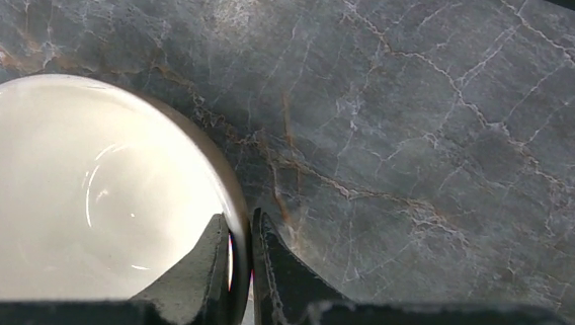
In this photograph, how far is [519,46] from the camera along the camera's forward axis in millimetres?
159

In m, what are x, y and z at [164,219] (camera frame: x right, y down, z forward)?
(-0.052, 0.024, 0.179)

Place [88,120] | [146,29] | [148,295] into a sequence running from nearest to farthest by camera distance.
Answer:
[148,295]
[88,120]
[146,29]

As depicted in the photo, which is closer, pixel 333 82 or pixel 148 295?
pixel 148 295

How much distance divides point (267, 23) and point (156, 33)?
4.7 centimetres

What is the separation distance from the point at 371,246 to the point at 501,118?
0.07m

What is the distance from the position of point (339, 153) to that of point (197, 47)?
0.07 m

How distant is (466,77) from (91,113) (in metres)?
0.14

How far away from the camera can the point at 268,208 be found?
185mm

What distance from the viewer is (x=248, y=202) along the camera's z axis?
185 mm

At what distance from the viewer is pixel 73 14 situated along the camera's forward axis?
18.2 cm

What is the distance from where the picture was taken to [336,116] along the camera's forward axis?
6.82 inches

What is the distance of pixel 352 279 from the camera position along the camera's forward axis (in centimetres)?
18.5

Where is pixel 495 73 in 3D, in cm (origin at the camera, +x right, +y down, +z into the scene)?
(7.3, -3.1, 16.2)

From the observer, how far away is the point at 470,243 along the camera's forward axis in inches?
6.88

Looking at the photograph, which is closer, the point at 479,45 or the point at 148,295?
the point at 148,295

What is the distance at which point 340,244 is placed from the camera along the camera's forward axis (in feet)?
0.60

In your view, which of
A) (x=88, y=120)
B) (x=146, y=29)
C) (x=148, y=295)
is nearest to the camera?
(x=148, y=295)

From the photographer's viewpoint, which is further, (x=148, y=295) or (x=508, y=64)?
(x=508, y=64)

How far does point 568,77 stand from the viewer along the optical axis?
6.24 inches

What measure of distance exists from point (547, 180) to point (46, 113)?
0.18 m

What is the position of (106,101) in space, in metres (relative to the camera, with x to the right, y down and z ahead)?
(-0.060, -0.020, 0.141)
